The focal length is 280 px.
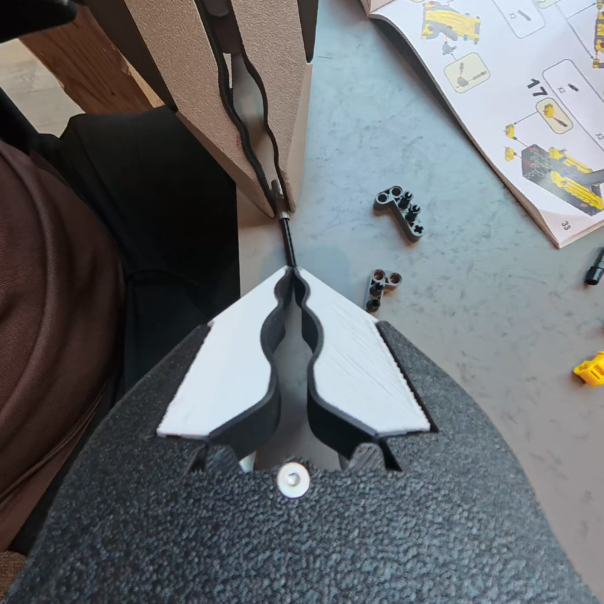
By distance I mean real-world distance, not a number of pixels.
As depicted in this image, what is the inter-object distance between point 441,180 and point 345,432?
150 mm

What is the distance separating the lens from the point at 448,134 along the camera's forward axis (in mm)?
163

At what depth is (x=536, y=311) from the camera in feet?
0.467

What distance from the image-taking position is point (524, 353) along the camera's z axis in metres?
0.139

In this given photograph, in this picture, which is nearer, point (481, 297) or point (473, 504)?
point (473, 504)

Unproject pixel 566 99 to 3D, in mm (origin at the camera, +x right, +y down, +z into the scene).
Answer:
(145, -112, 158)

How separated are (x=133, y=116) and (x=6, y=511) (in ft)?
1.284

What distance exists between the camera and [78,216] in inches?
9.58

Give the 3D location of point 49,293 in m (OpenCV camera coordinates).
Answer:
(-0.182, -0.007, 0.198)

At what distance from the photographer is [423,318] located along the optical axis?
146mm

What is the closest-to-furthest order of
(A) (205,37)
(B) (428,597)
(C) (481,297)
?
(B) (428,597) → (A) (205,37) → (C) (481,297)

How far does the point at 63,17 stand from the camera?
25.5cm

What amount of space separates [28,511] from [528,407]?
1.158 ft

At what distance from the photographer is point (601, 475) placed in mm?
128

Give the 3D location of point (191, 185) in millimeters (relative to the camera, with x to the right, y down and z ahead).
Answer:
(-121, -126, 301)

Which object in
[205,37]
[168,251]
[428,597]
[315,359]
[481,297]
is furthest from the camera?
[168,251]

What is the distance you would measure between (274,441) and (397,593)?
0.107 metres

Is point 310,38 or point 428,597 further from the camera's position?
point 310,38

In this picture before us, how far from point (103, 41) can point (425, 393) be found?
910mm

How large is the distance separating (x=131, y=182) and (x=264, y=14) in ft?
0.823

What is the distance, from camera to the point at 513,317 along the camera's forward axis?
0.143 meters

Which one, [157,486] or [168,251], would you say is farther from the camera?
[168,251]

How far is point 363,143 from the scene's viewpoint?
0.167 m
